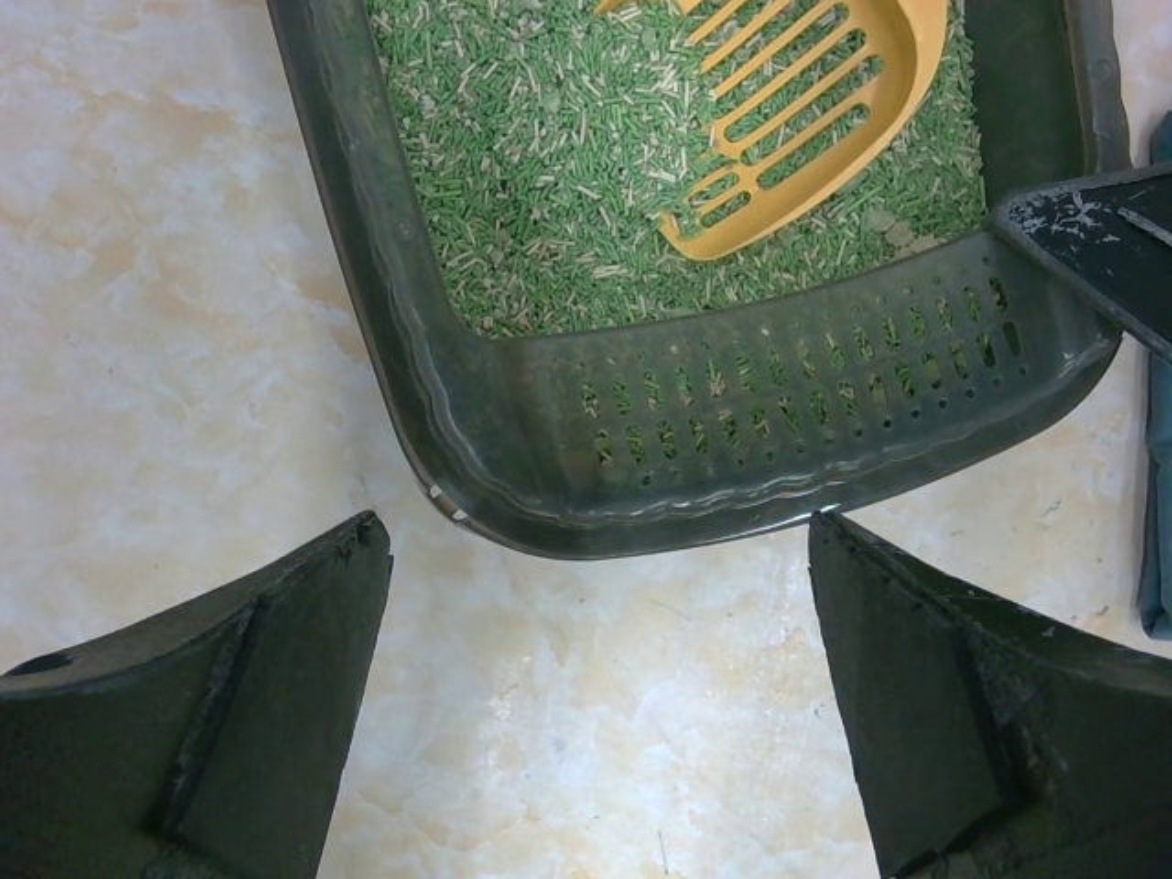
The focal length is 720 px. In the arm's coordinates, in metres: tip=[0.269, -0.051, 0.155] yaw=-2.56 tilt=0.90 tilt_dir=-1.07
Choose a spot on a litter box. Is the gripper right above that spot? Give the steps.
Litter box: at (718, 425)
Going straight down, the gripper lands at: (580, 511)
Offset right in the picture ≈ 0.042 m
Offset up in the picture ≈ 0.026 m
Picture right, in the arm's axes = (cos(yaw), sin(yaw)) = (cos(-2.56), sin(-2.56)) = (-0.836, -0.549)
Picture up, in the arm's axes = (-sin(yaw), cos(yaw)) = (0.549, -0.836)
Move = offset right · picture right + offset up · picture up = 0.042 · (-0.836, -0.549) + 0.026 · (0.549, -0.836) = (-0.021, -0.045) m
Target = tip + move = (0.269, -0.051) + (-0.021, -0.045) = (0.248, -0.096) m
Distance to move = √((-0.021)² + (-0.045)²) = 0.050 m
Lined up (within 0.02 m)? 0.050 ≥ 0.02, so no
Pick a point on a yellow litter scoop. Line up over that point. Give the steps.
Yellow litter scoop: at (819, 81)
Going straight down, the gripper lands at: (580, 511)
Offset right in the picture ≈ 0.086 m
Offset up in the picture ≈ 0.149 m
Picture right, in the arm's axes = (cos(yaw), sin(yaw)) = (cos(-2.56), sin(-2.56)) = (-0.836, -0.549)
Picture up, in the arm's axes = (-sin(yaw), cos(yaw)) = (0.549, -0.836)
Move = offset right · picture right + offset up · picture up = 0.086 · (-0.836, -0.549) + 0.149 · (0.549, -0.836) = (0.010, -0.172) m
Target = tip + move = (0.269, -0.051) + (0.010, -0.172) = (0.279, -0.223) m
Distance to move = √(0.010² + (-0.172)²) = 0.172 m
Already lined up (within 0.02 m)? 0.172 ≥ 0.02, so no
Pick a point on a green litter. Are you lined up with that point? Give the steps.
Green litter: at (552, 118)
Going straight down, the gripper lands at: (580, 511)
Offset right in the picture ≈ -0.009 m
Offset up in the picture ≈ 0.136 m
Picture right, in the arm's axes = (cos(yaw), sin(yaw)) = (cos(-2.56), sin(-2.56)) = (-0.836, -0.549)
Picture up, in the arm's axes = (-sin(yaw), cos(yaw)) = (0.549, -0.836)
Move = offset right · picture right + offset up · picture up = -0.009 · (-0.836, -0.549) + 0.136 · (0.549, -0.836) = (0.082, -0.109) m
Target = tip + move = (0.269, -0.051) + (0.082, -0.109) = (0.351, -0.160) m
Distance to move = √(0.082² + (-0.109)²) = 0.136 m
Lined up (within 0.02 m)? 0.136 ≥ 0.02, so no
